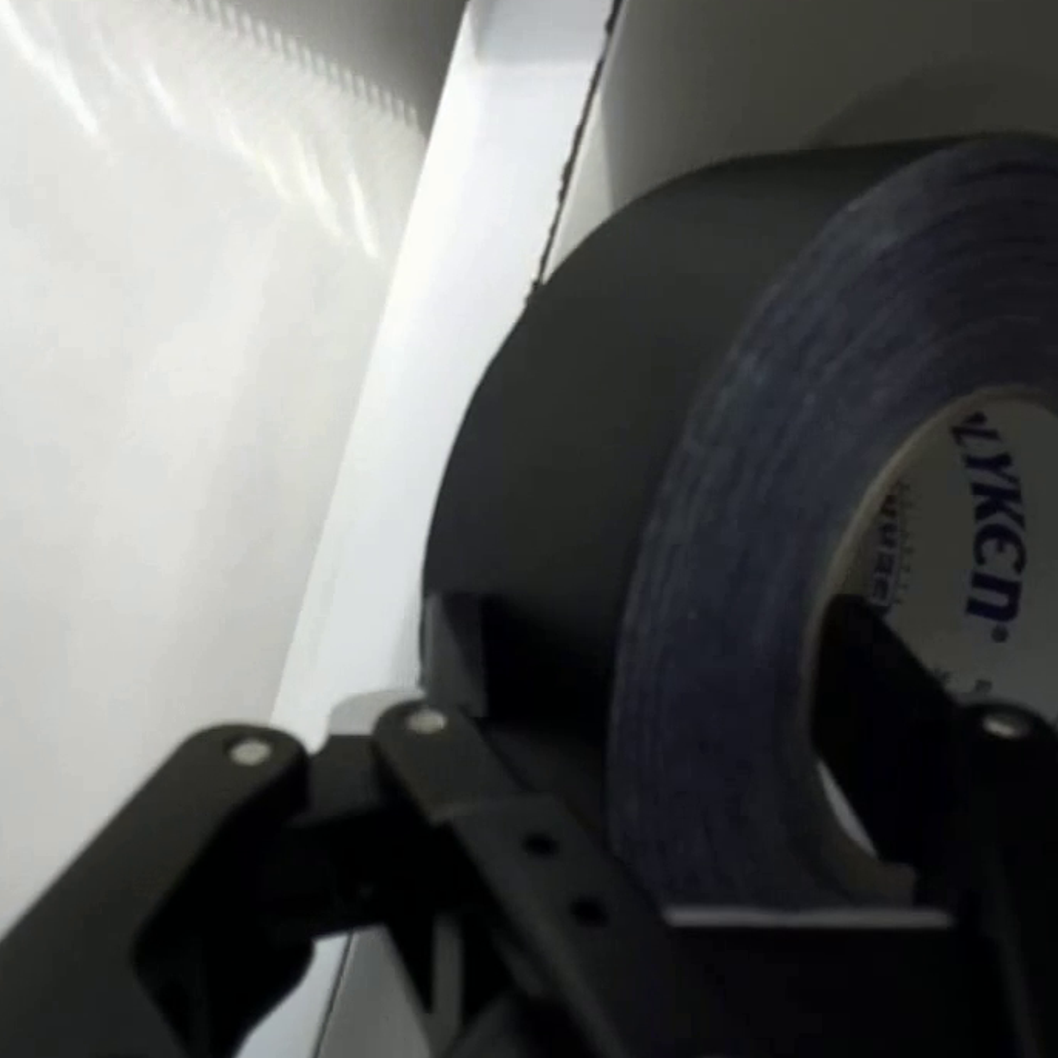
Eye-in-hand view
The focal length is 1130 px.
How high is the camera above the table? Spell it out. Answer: Twenty centimetres
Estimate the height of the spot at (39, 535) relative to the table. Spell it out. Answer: Zero centimetres
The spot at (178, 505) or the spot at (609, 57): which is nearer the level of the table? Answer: The spot at (178, 505)
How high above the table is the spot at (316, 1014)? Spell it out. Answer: Four centimetres
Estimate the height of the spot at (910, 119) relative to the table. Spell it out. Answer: Five centimetres
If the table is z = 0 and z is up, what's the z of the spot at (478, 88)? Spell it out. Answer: Two centimetres
